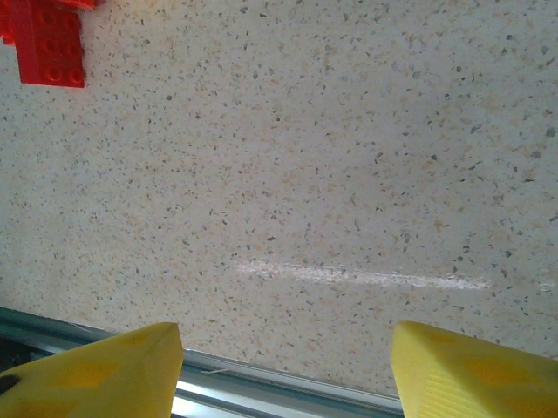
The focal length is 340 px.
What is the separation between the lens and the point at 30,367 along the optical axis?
0.067 meters

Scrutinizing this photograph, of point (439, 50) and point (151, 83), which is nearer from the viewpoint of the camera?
point (439, 50)

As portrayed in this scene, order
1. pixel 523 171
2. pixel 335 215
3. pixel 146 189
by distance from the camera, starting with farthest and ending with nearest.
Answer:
pixel 146 189
pixel 335 215
pixel 523 171

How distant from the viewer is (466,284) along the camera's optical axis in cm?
17.4

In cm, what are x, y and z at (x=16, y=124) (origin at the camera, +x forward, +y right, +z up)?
(28.4, -22.2, 7.5)

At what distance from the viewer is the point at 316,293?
21.0 cm

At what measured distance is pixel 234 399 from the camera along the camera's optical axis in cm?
26.3

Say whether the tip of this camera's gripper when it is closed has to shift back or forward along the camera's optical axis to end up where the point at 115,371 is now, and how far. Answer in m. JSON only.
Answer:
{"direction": "back", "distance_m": 0.028}

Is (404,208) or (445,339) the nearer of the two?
(445,339)

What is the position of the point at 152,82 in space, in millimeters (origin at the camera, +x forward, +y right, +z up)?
(219, -83, 84)

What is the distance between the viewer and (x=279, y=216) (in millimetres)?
207

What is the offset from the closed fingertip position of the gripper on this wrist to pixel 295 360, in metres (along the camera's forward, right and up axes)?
(0.137, 0.009, -0.066)

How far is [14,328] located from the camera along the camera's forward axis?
1.224 feet

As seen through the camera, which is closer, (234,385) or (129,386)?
(129,386)

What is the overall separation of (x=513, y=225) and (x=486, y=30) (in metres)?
0.088

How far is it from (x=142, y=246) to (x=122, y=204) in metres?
0.035

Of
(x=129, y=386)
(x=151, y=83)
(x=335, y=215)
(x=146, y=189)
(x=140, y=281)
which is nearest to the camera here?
(x=129, y=386)

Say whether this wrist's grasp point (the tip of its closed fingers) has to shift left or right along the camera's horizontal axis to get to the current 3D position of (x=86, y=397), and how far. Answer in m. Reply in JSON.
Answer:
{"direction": "left", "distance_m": 0.034}

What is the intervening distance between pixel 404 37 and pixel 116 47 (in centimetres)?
18.1

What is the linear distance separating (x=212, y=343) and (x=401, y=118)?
0.667ft

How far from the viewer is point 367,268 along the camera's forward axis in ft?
0.633

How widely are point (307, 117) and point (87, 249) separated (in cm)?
22.2

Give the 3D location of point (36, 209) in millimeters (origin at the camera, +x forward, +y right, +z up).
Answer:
(302, -219, 3)

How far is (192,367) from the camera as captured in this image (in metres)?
0.278

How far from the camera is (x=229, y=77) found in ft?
0.647

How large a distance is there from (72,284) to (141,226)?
0.114 meters

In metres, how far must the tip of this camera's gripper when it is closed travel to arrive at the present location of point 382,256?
0.110
